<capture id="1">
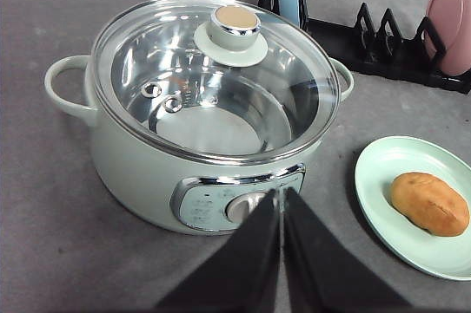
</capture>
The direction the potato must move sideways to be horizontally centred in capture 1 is left.
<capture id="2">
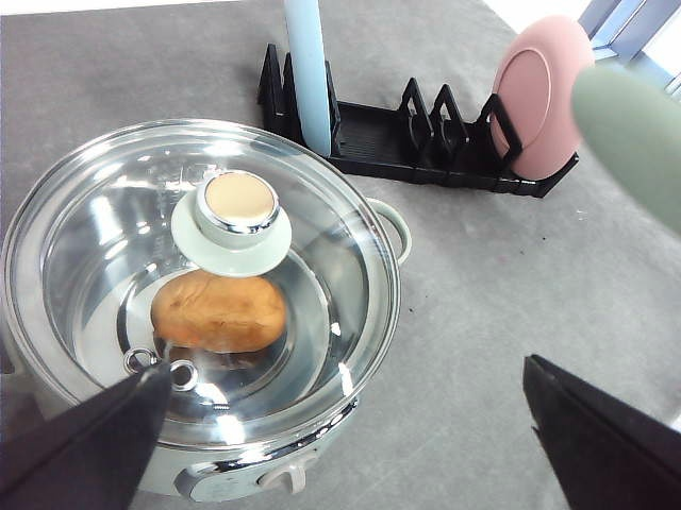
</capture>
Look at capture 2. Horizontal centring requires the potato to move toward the right.
